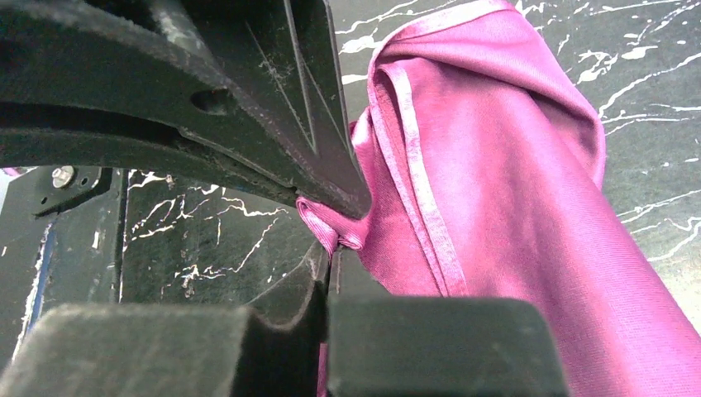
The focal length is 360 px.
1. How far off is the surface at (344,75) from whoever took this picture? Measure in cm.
Approximately 22.3 centimetres.
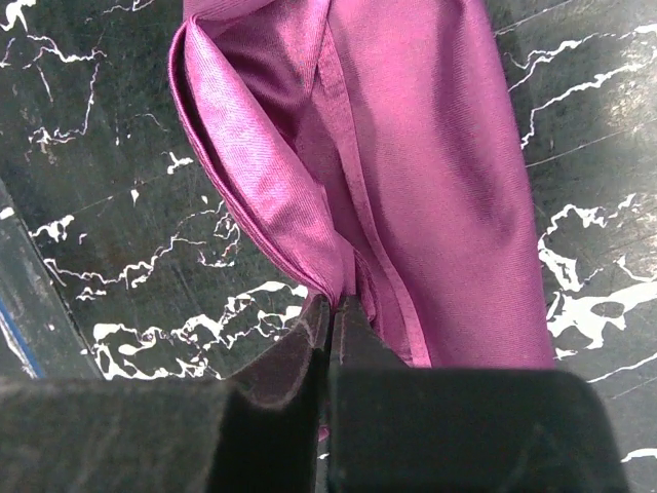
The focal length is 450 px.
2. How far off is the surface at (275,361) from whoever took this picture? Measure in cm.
Approximately 9.0 centimetres.
